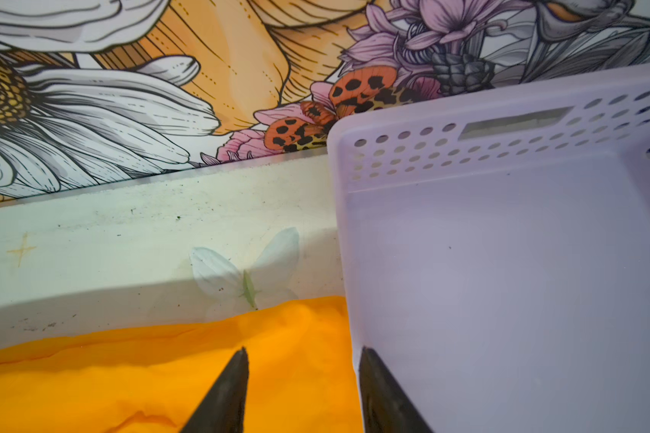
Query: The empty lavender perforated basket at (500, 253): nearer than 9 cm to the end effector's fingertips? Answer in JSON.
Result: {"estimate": false}
